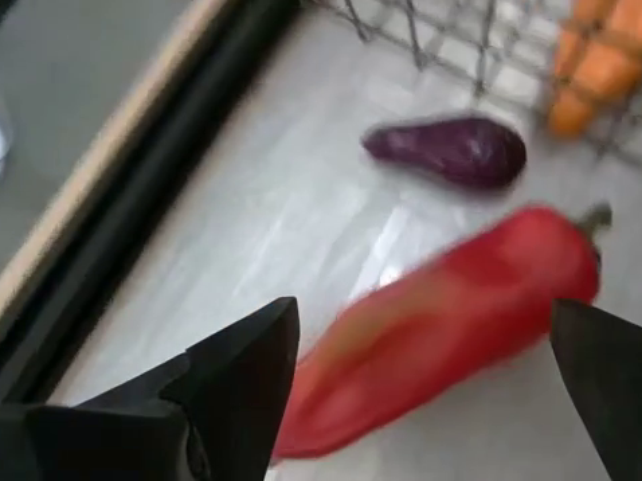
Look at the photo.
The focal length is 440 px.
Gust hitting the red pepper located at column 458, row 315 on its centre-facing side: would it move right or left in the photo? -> Right
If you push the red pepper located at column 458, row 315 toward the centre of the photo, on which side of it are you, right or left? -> Right
